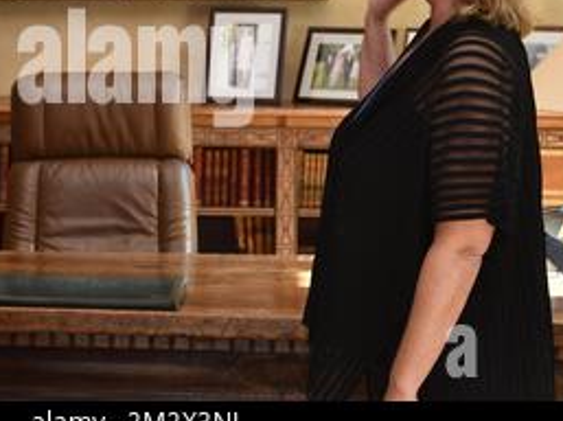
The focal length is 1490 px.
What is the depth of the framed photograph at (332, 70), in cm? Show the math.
Edges: (328, 26), (328, 103)
Actual size ≈ 28.4 cm
Size in the image = 103 − 26 = 77 px
Distance from the camera = focal length × actual size / size in the image = 1490 × 28.4 / 77 = 549.6 cm
